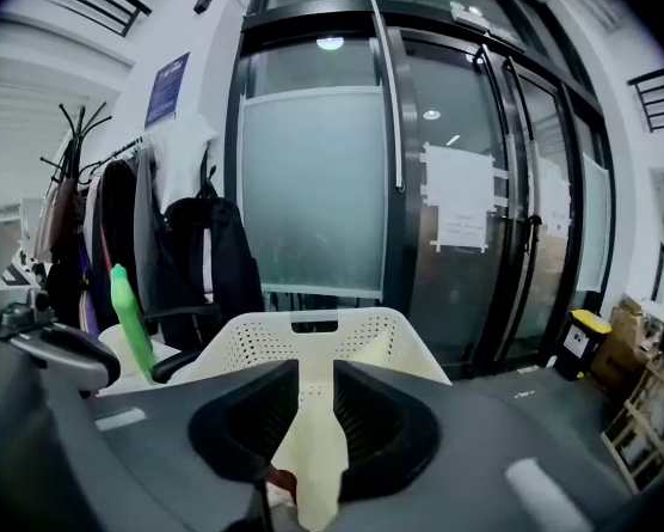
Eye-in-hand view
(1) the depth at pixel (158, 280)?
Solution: 0.374 m
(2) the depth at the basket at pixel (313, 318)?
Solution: 0.262 m
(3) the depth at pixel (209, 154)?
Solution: 0.516 m
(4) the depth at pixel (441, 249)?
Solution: 0.953 m
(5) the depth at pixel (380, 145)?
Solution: 0.892 m
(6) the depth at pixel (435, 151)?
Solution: 0.839 m
